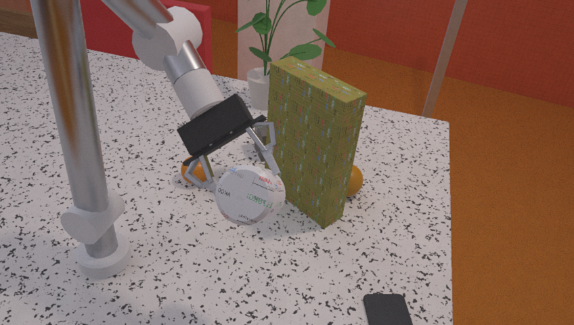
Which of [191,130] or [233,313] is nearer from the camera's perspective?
[191,130]

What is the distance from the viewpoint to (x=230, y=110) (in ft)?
1.970

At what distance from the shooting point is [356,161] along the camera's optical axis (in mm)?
1132

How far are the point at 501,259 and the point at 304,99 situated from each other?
1.420m

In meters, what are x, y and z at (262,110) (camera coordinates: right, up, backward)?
(-0.073, 0.153, -1.303)

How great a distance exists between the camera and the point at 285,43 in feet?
6.863

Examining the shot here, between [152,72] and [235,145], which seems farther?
[152,72]

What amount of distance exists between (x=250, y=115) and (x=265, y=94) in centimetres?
66.1

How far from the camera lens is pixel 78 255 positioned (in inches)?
30.79

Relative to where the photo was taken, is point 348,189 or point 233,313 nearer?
point 233,313

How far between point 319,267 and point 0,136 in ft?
2.849

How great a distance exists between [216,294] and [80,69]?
0.435 metres

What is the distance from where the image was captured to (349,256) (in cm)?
87.3

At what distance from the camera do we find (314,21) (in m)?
1.992

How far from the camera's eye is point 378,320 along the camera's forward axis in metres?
0.751

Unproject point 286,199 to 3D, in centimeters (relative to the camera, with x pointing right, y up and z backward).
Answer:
(-0.1, -8.3, -99.2)

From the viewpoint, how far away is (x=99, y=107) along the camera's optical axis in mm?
1252

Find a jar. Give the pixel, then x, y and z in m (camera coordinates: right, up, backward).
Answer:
(249, 194), at (-0.047, -0.040, -0.549)

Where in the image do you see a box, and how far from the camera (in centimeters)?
(314, 136), 84.1 centimeters
